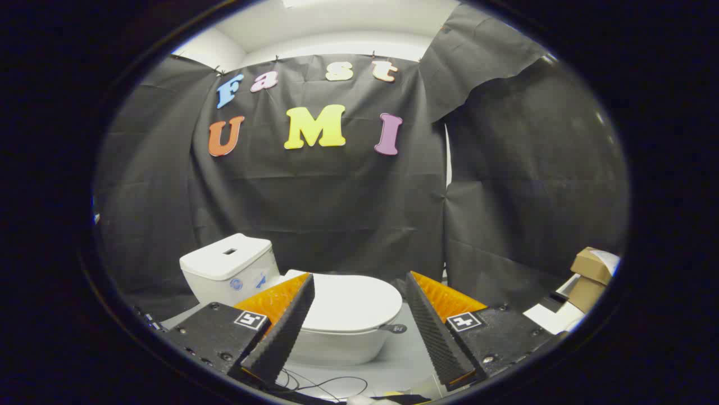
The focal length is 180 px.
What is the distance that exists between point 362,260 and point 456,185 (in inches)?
33.35

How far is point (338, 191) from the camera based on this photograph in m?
1.127

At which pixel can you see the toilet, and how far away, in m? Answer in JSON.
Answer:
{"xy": [337, 326], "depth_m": 0.378}

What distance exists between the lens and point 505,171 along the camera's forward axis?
1.893 feet

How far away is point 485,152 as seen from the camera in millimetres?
674

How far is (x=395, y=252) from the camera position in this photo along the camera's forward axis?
1.205 meters

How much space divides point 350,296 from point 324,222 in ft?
2.253

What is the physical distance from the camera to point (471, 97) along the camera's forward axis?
0.607m

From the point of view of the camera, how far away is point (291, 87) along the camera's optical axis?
95.0 cm

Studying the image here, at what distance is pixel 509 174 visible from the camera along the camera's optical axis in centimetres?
55.7

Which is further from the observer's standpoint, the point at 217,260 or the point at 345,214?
the point at 345,214

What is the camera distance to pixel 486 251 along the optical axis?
731 millimetres

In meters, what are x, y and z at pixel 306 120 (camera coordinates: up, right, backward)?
(0.625, -0.372, -1.005)

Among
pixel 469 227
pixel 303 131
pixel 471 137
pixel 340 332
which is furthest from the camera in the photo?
pixel 303 131

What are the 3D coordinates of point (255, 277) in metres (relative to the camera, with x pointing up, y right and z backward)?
(-0.278, -0.368, -0.484)

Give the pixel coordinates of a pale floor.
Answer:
(401,360)

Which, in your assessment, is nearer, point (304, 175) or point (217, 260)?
point (217, 260)

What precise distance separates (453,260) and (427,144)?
867mm

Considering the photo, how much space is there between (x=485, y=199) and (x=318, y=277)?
865 mm
